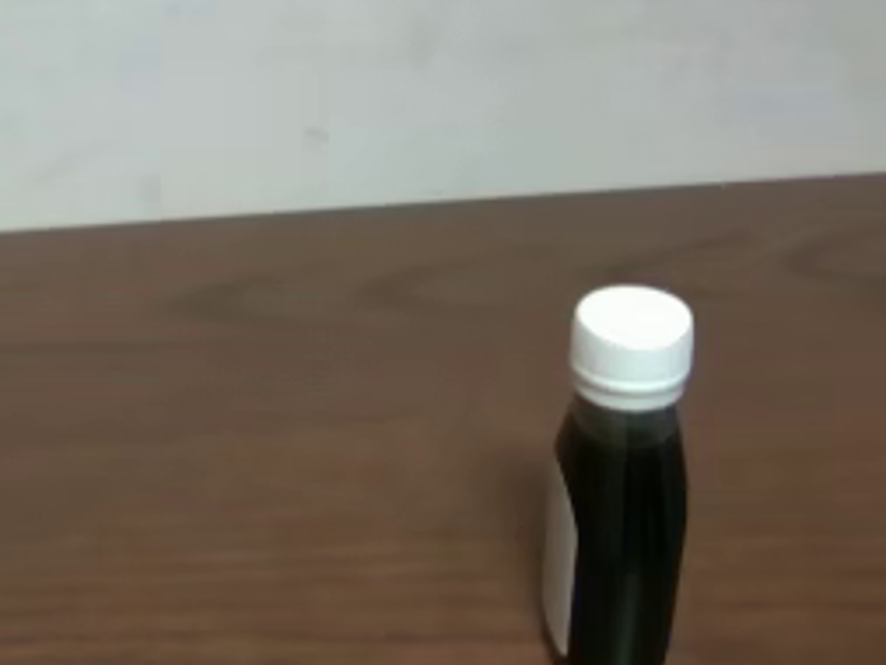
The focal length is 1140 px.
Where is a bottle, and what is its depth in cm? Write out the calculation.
Location: (614, 474)
Edges: (551, 485), (684, 494)
Apparent span = sqrt((684 - 551)**2 + (494 - 485)**2) = 133 px
Physical span ~ 3.4 cm
Depth = focal length * physical span / apparent span = 1140 * 3.4 / 133 = 29.1 cm
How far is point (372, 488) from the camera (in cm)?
40.8
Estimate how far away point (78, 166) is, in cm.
59.0
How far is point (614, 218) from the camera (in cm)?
59.9
